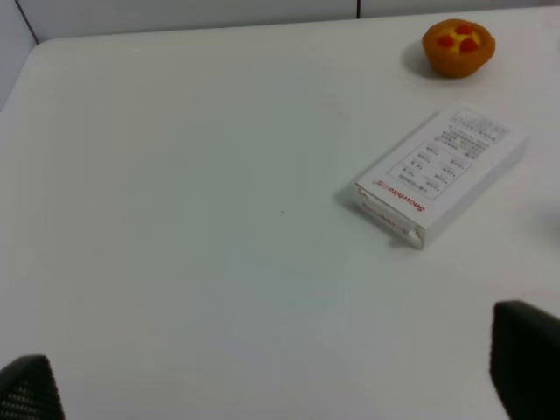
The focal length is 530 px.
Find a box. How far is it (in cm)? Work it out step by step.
Location: (442, 175)
Opposite edges: (409, 134), (470, 202)
Size in pixels = √((470 - 409)² + (202 - 134)²) = 91 px
Actual size ≈ 8.2 cm
Depth = focal length · actual size / size in pixels = 530 · 8.2 / 91 = 47.8 cm
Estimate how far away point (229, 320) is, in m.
0.420
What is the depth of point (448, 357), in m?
0.391
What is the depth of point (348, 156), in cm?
52.8
